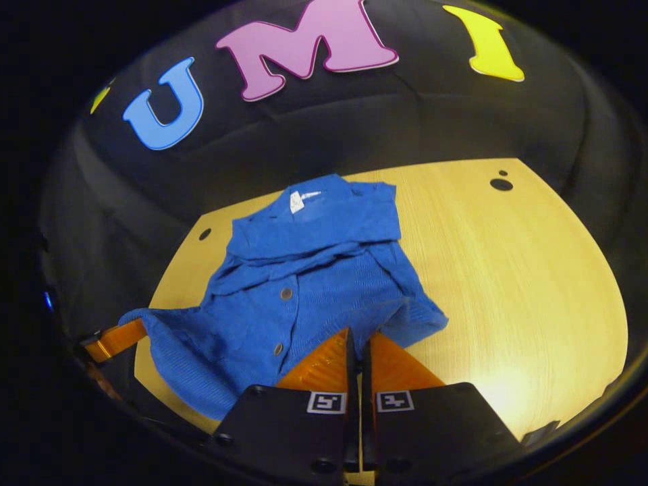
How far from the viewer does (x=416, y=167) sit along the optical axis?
50.0 cm

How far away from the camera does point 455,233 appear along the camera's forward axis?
307 mm

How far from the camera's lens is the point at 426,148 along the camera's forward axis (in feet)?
1.497

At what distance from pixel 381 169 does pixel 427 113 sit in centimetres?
22.2

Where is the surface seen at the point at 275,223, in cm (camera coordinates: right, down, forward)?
(-10.8, -4.8, 47.4)

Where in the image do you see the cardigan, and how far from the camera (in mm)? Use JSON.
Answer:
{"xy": [300, 298], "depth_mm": 313}

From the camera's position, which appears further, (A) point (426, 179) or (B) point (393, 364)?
(A) point (426, 179)

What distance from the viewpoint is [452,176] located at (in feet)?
1.392

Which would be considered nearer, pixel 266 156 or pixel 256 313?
pixel 256 313

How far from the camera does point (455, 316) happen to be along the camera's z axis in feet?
0.710

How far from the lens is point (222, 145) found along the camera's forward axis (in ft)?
1.639

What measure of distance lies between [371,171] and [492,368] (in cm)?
56.0

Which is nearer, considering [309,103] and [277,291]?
[277,291]

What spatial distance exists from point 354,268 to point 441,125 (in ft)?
1.419

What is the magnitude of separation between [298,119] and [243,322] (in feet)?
1.605

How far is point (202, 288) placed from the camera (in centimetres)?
45.2

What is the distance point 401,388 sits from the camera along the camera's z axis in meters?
0.067

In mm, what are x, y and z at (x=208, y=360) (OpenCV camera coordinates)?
(-183, 195, 248)
